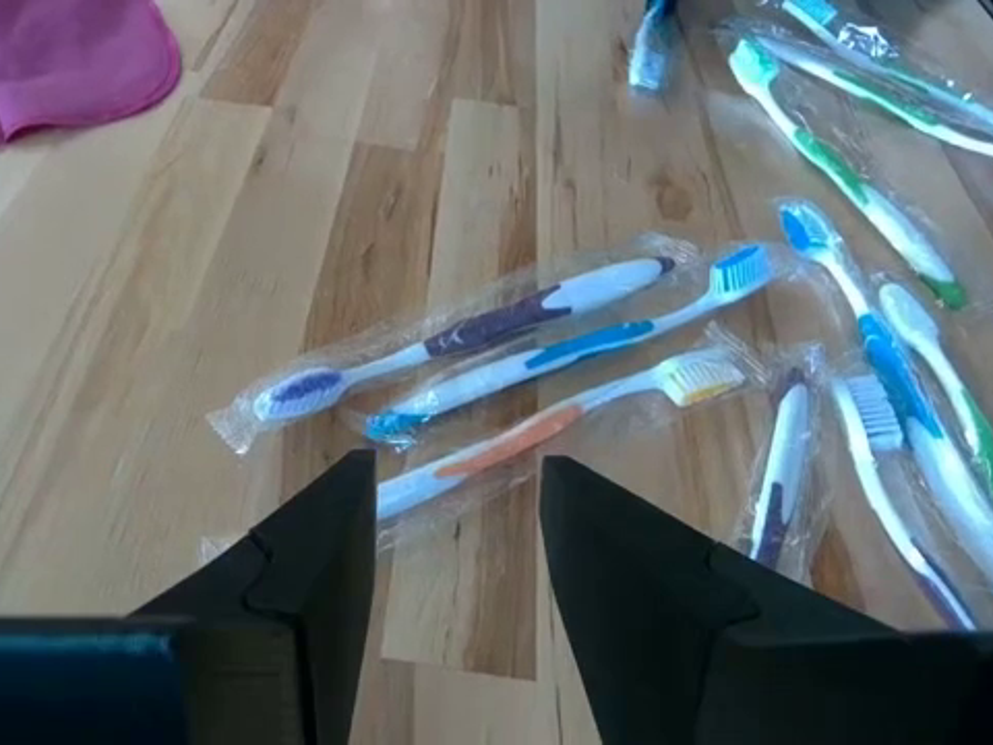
### Dragging both straight at the camera, does the green-handled toothbrush located at <756, 69> reach it before the blue-and-white toothbrush located at <981, 534>? Format: JSON
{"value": "no"}

### Viewed upside down, would the blue-and-white toothbrush located at <981, 534> look lower in the photo than the green-handled toothbrush located at <756, 69>? Format: JSON
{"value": "no"}

### Treating the picture as a map oriented with south at the top, which is further south: the blue-and-white toothbrush located at <981, 534> or the green-handled toothbrush located at <756, 69>? Format: JSON
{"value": "the green-handled toothbrush"}

### To push the green-handled toothbrush located at <756, 69> toward the gripper, which side of it should your hand go on, left or right, as seen from the camera? Format: JSON
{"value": "right"}

### Hit the green-handled toothbrush located at <756, 69> sideways toward the farthest side edge of the frame. Which way is that, right or left? Format: JSON
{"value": "left"}

### In a per-half count of items, which half's total, right or left, does the blue-and-white toothbrush located at <981, 534> add to? Format: JSON
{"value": "right"}

